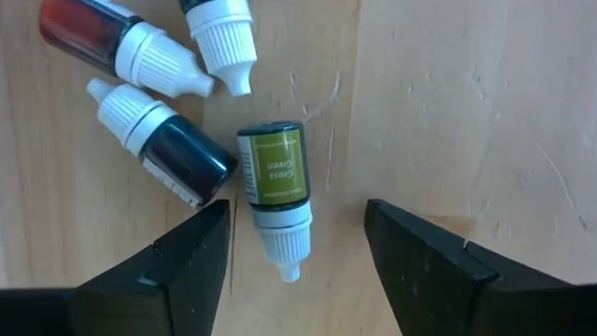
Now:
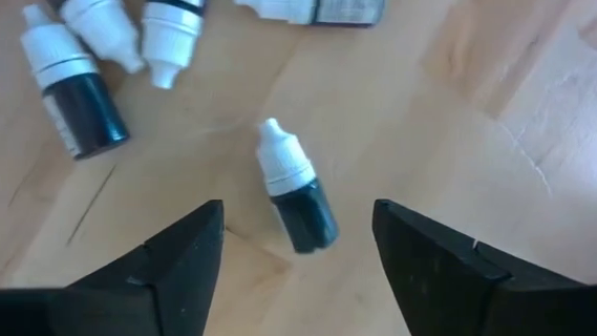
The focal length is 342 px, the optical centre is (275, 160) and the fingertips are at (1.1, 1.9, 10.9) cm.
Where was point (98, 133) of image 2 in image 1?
[207, 176]
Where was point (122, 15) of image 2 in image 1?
[169, 42]
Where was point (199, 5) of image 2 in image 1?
out of view
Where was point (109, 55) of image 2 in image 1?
[178, 89]
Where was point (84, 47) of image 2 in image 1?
[153, 95]
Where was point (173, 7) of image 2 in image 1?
[212, 2]
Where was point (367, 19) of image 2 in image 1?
out of view
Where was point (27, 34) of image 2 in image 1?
[100, 109]
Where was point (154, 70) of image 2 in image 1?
[226, 81]
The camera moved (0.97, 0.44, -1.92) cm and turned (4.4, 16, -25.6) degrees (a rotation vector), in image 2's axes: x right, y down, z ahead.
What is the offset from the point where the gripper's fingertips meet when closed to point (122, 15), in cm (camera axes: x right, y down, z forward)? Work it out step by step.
In image 1: (169, 42)
Lens distortion: small
With the camera's turn undone = (169, 42) rotated by (-4.4, -16, 25.6) degrees = (125, 0)
Disparity in y = 0 - 15 = -15 px
Pixels from centre = 0 - 160 = -160 px
Depth = (focal length * move down - pixels from centre * move ahead) / disparity = (342 * 0.44 - (-160) * (-1.92)) / (-15) = (150.48 - 307.2) / (-15) = -156.72 / (-15) = 10.4 cm
Right of the camera = (x - centre x) * depth / focal length = (122 - 275) * 10.4 / 342 = -4.7 cm
Down from the camera = (y - centre y) * depth / focal length = (15 - 160) * 10.4 / 342 = -4.4 cm
From the fingertips = (right, down, depth) - fingertips = (-4.7, -4.4, 10.4) - (1.1, 1.9, 10.9) = (-5.8, -6.3, -0.5) cm
Between the fingers? no
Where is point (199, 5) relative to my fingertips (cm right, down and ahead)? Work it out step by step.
In image 1: out of view, so can't triangulate
Depth by eye: about 10.8 cm
Right of the camera = (x - centre x) * depth / focal length = (199 - 275) * 10.8 / 342 = -2.4 cm
Down from the camera = (y - centre y) * depth / focal length = (5 - 160) * 10.8 / 342 = -4.9 cm
From the fingertips = (right, down, depth) - fingertips = (-2.4, -4.9, 10.8) - (1.1, 1.9, 10.9) = (-3.5, -6.8, -0.1) cm
Between the fingers? no
